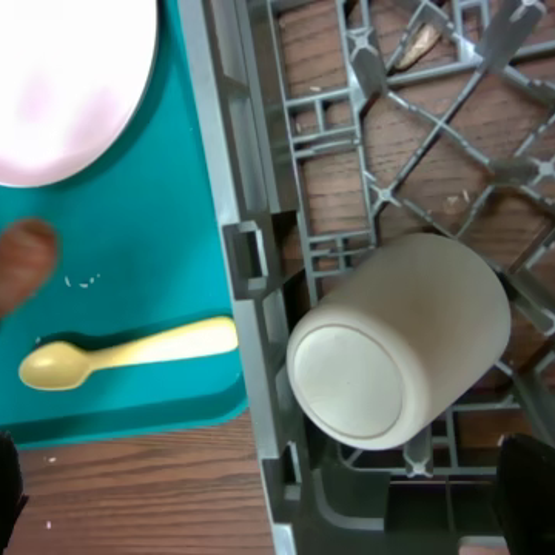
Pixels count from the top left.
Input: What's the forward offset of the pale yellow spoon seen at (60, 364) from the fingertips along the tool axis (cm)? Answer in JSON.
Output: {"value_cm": 20.4}
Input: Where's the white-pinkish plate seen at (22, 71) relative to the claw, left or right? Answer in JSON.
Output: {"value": "left"}
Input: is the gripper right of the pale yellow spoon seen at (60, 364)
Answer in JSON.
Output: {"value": true}
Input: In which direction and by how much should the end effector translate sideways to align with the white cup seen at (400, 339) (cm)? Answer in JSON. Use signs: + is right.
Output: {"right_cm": 4.7}
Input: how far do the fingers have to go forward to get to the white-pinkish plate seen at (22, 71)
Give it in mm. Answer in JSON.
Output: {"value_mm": 261}
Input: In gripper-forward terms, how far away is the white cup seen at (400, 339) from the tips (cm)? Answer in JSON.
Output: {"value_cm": 6.8}
